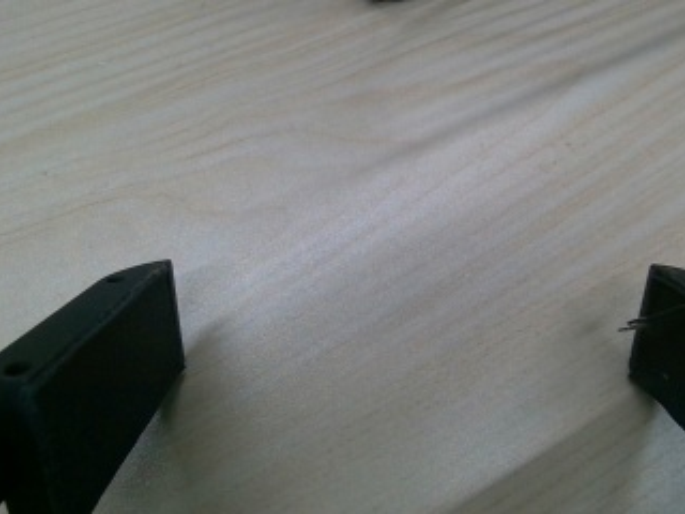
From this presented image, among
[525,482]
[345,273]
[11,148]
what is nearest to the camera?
[525,482]

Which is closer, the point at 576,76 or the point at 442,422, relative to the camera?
the point at 442,422

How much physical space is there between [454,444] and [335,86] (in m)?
0.099

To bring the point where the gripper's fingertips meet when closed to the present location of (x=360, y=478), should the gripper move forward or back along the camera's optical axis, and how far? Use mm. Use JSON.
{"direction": "back", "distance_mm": 22}

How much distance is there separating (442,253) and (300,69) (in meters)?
0.071

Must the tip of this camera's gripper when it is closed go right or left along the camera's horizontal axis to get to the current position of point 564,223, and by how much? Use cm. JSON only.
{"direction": "right", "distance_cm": 4.0}

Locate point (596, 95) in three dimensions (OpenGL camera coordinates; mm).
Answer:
(72, 46, -129)

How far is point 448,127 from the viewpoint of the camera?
126mm

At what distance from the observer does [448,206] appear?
0.115 metres

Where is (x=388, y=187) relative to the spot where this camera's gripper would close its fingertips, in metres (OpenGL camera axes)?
(-0.003, 0.025, -0.006)

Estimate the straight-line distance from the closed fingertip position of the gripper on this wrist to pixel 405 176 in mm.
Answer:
29

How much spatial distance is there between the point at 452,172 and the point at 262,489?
0.281ft

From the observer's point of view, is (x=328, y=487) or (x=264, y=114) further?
(x=264, y=114)

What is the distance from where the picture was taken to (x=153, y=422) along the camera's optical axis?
9.7cm

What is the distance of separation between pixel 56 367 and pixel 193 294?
0.051m

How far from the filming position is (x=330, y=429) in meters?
0.095

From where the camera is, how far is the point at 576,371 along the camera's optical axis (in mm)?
97

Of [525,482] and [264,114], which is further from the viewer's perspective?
[264,114]

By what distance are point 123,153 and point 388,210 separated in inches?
2.89

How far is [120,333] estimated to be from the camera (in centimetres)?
7.0

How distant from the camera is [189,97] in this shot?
0.135m

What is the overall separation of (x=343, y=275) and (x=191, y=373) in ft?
0.130

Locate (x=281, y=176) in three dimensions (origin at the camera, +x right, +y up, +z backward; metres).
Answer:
(-0.016, 0.021, -0.122)

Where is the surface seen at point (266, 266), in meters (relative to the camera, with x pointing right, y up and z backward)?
(-0.018, -0.002, -0.111)

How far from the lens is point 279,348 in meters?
0.103

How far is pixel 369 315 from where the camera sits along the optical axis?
0.343 ft

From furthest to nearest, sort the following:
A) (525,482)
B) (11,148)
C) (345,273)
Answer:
(11,148)
(345,273)
(525,482)
